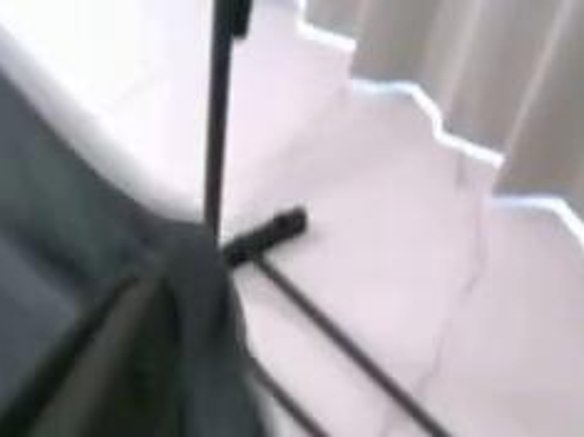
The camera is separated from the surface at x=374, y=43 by 1.69 m.
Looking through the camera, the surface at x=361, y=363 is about 1.25 m away.
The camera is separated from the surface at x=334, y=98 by 1.71 m.
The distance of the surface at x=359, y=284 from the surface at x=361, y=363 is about 0.17 m.
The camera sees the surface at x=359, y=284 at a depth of 1.38 m.
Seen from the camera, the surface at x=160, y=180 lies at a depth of 1.49 m.
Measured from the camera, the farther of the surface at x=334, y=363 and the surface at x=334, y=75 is the surface at x=334, y=75.
